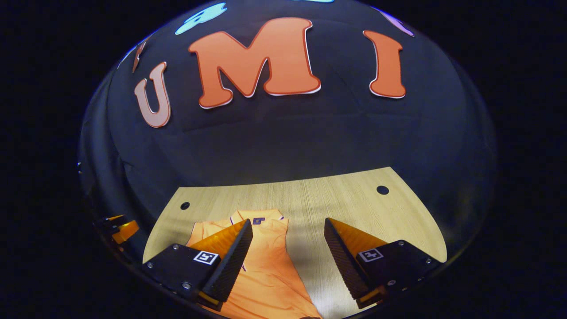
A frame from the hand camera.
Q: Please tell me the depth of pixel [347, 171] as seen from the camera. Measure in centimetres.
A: 57.9
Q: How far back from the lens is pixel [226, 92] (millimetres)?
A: 349
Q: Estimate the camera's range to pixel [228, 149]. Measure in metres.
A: 0.498
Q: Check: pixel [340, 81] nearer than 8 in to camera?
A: no
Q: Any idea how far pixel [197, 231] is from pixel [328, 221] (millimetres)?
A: 481
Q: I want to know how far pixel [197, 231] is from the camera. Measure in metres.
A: 0.387
